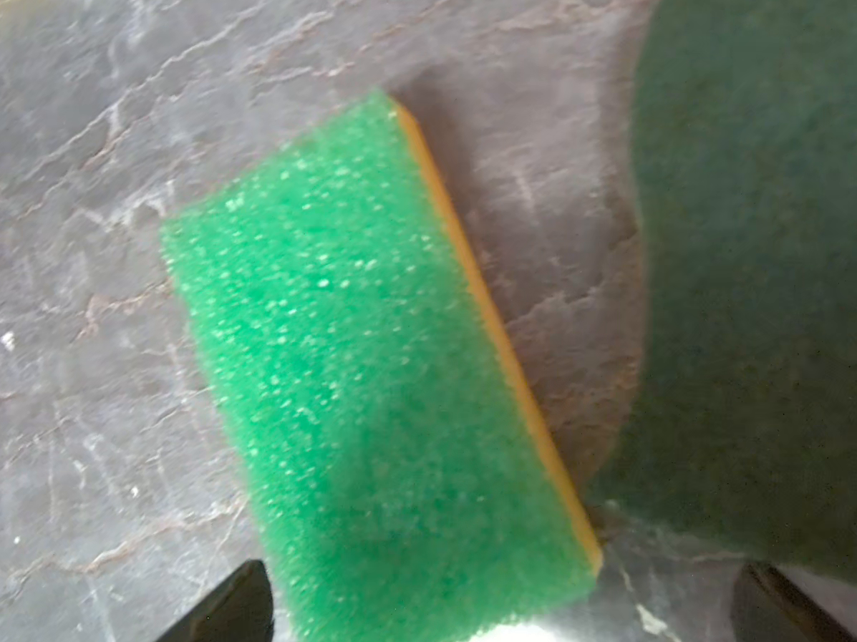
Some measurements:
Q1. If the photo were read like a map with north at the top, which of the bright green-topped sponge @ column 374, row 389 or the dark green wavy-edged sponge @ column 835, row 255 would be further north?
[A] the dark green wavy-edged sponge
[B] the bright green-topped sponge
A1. A

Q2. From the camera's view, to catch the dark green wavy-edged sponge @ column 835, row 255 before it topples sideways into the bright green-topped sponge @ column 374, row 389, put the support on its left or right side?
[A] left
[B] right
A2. A

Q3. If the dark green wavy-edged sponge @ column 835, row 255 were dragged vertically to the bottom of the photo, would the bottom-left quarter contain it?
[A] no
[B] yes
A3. A

